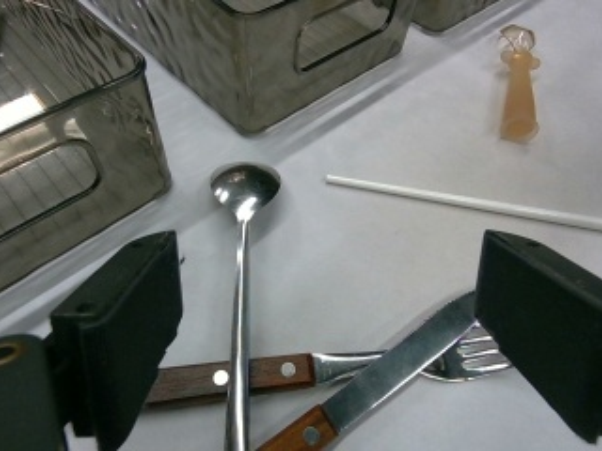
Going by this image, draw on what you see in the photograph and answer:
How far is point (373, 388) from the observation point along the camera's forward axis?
0.541 feet

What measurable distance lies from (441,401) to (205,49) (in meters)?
0.206

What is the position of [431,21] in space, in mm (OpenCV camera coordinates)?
(101, -158, 314)

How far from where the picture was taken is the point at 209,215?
0.699 feet

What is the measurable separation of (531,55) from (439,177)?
13.3 cm

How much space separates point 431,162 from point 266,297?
0.429 feet

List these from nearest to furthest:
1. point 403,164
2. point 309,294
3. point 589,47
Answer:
point 309,294 → point 403,164 → point 589,47

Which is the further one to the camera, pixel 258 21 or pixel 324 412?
pixel 258 21

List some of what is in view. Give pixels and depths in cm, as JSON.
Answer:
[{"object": "fork", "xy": [341, 365], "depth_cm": 17.1}, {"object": "spoon", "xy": [241, 282], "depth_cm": 18.2}, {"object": "knife", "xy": [379, 382], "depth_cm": 16.6}]

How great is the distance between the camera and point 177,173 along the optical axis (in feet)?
0.744

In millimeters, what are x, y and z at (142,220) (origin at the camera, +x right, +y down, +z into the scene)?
(-81, -2, 208)

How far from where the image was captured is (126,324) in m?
0.070

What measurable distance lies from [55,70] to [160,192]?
0.132 metres

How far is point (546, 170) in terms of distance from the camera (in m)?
0.248

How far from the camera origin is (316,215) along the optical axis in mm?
218

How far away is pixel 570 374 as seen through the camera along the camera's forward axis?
2.83 inches

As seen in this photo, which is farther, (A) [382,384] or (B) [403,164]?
(B) [403,164]

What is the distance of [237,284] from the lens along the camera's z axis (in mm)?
181
